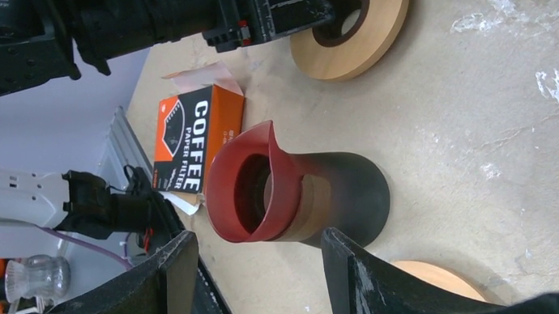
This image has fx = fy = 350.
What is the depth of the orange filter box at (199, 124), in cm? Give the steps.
True size ≈ 16.5 cm
Edges: (193, 193), (204, 67)
Size in the image = √((204 − 193)² + (193 − 67)²) = 126 px
Distance = focal length × true size ÷ size in the image = 350 × 16.5 ÷ 126 = 45.8 cm
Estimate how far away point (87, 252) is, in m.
0.80
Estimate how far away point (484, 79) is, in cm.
25.1
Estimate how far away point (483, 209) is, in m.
0.24
